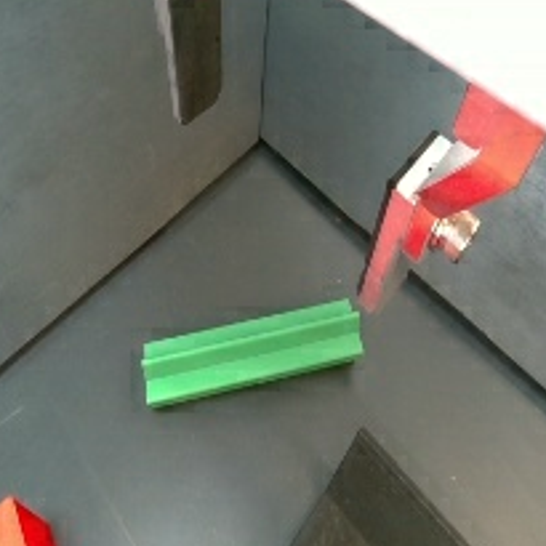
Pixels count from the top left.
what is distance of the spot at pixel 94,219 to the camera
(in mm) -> 324 mm
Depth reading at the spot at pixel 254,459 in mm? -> 280 mm
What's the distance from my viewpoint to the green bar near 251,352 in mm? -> 287 mm
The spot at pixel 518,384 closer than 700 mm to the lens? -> yes
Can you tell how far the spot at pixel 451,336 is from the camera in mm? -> 328 mm
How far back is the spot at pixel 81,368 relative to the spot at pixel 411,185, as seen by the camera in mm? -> 192 mm
